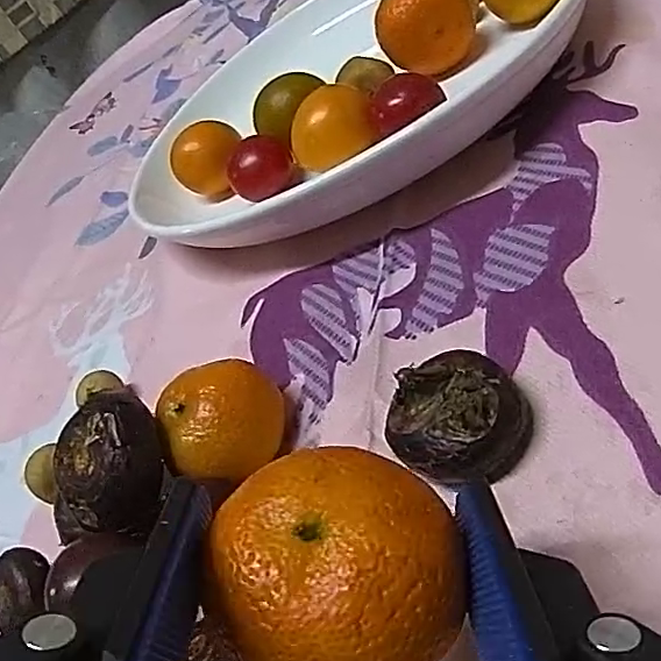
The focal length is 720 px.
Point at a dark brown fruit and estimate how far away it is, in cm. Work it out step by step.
Location: (460, 419)
Edge pixels: (393, 400), (530, 435)
Span in the image = sqrt((530 - 393)**2 + (435 - 400)**2) = 141 px
Real span ~ 3.5 cm
Distance = focal length * real span / span in the image = 720 * 3.5 / 141 = 17.9 cm
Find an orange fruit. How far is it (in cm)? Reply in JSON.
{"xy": [331, 555], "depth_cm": 9.9}
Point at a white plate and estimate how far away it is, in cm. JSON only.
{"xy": [325, 30], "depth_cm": 41.8}
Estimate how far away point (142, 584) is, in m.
0.088
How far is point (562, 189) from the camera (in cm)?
22.0
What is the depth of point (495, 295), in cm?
20.7
